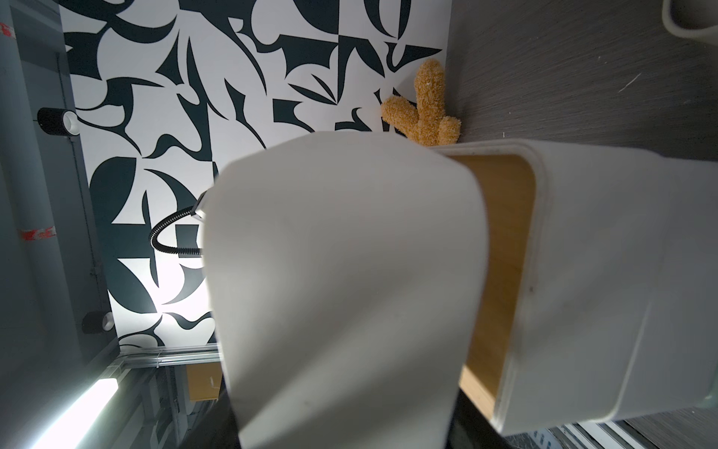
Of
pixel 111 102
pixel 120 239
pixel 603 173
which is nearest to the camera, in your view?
pixel 603 173

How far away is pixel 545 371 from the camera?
101mm

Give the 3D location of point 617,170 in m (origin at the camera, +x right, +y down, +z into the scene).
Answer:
(0.101, -0.019, 0.093)

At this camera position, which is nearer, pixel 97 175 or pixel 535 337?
pixel 535 337

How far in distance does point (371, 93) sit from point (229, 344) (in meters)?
0.774

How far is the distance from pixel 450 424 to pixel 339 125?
0.733 meters

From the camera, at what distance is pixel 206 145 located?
0.669 meters

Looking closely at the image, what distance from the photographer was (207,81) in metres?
0.639

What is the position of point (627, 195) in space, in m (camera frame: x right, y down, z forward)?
(0.104, -0.011, 0.092)

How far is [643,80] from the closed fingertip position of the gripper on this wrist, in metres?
0.450

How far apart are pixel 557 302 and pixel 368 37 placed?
78.7 centimetres

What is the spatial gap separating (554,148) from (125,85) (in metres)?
0.852

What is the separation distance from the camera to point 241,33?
0.632 meters

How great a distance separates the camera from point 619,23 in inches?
12.33

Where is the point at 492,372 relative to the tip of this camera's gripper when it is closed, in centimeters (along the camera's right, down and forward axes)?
(6.6, 1.1, 1.8)

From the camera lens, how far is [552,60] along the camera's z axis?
395mm

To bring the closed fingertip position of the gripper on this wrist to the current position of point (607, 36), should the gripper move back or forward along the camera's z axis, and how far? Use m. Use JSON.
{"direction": "forward", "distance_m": 0.231}

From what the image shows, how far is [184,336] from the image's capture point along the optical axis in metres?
0.763

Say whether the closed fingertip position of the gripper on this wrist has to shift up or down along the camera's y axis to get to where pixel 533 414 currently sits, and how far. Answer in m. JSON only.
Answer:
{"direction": "down", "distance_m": 0.023}

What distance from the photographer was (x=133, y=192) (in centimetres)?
65.8

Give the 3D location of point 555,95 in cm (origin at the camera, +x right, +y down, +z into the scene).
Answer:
(32.8, -19.1, 39.2)

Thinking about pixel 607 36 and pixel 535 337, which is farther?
pixel 607 36

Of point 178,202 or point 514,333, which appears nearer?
point 514,333

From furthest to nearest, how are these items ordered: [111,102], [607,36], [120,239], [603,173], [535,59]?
[120,239]
[111,102]
[535,59]
[607,36]
[603,173]

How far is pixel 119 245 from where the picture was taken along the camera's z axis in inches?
26.66

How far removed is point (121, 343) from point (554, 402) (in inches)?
39.37

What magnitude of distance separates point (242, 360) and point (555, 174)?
111 millimetres
